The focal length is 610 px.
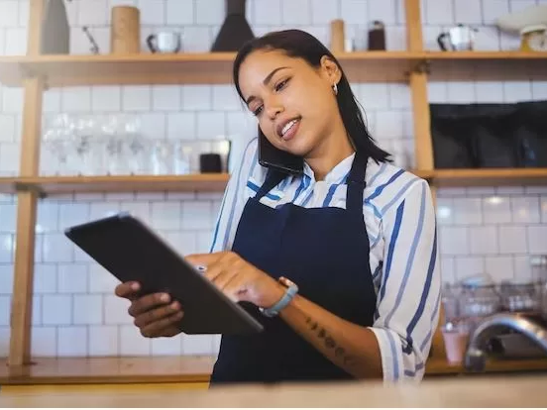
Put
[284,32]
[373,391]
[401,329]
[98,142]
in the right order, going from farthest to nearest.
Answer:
[98,142] > [284,32] > [401,329] > [373,391]

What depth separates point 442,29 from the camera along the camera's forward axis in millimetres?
1695

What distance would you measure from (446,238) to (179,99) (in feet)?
2.67

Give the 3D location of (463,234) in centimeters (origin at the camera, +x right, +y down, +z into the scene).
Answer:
(51, 8, 165)

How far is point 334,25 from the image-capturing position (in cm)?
156

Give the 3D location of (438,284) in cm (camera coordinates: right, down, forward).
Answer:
(21, 10, 77)

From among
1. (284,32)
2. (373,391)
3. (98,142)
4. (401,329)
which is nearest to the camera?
(373,391)

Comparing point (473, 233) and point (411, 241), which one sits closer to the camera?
point (411, 241)

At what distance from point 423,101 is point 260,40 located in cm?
76

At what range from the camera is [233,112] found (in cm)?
165

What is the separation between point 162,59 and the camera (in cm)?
147

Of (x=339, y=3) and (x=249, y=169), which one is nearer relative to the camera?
(x=249, y=169)

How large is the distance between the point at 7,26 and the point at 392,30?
106 cm

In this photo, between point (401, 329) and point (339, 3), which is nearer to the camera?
point (401, 329)

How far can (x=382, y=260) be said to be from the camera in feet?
2.73

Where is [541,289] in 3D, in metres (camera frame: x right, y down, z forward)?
(0.70, 0.22, 1.58)

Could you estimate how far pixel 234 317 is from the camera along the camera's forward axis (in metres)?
0.60

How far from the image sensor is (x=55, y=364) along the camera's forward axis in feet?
4.81

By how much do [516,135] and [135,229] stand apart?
1268mm

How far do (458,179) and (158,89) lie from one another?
32.7 inches

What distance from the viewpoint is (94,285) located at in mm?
1611

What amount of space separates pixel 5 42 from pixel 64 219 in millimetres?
513

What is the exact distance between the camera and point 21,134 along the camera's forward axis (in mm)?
1622
